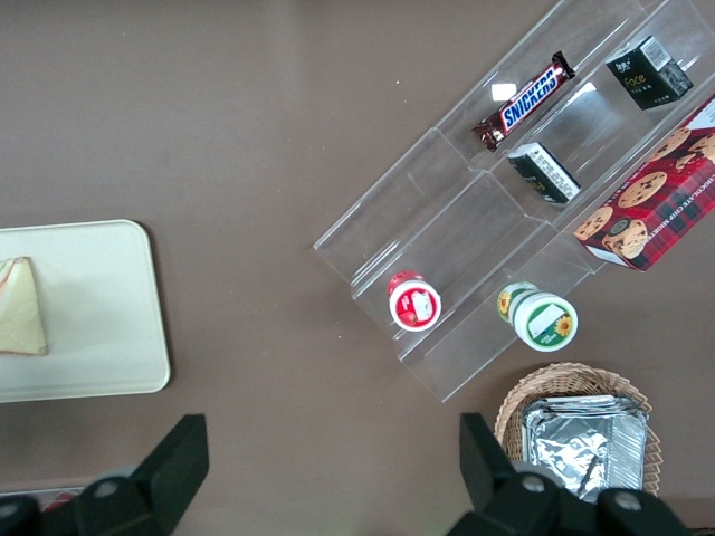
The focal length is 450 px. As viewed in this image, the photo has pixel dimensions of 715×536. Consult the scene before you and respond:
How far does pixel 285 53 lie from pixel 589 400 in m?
0.611

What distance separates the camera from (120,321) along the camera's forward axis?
0.645 metres

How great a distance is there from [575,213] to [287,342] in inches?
16.43

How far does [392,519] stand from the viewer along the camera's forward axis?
0.687m

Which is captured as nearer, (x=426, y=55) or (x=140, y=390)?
(x=426, y=55)

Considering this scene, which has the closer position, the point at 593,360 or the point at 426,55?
the point at 426,55

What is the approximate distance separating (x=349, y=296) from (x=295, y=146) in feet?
0.718

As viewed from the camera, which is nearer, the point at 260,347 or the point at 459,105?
the point at 459,105

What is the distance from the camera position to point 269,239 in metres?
0.619

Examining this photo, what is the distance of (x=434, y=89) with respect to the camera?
22.84 inches

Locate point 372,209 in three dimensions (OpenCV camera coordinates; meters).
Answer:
(0.011, -0.076, 0.608)

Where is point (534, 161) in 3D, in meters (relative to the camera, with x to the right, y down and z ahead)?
(0.174, -0.106, 0.454)

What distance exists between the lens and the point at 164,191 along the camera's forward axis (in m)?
0.611

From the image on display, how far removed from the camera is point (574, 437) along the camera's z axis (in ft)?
1.980

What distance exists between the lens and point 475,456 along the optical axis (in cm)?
12.1

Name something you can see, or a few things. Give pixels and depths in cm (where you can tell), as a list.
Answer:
- stepped stand (503,223): 61.2 cm
- tray (102,324): 64.7 cm
- sandwich (21,307)

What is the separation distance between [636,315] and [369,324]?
37.5cm

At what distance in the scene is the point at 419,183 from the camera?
600 millimetres
